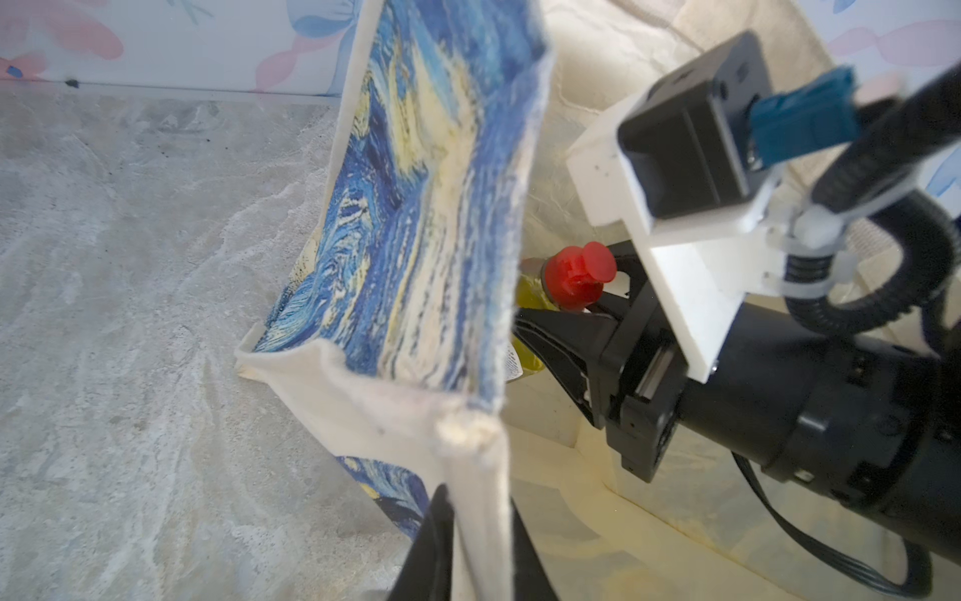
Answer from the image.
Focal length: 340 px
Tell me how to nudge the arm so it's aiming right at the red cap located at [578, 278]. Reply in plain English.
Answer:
The in-plane displacement between the gripper axis and the red cap located at [578, 278] amounts to 54 mm right and 22 mm up.
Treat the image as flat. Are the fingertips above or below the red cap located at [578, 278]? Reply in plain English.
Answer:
In the image, the fingertips are below the red cap located at [578, 278].
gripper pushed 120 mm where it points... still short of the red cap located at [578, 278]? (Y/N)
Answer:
N
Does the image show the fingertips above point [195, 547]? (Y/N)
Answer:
Y.
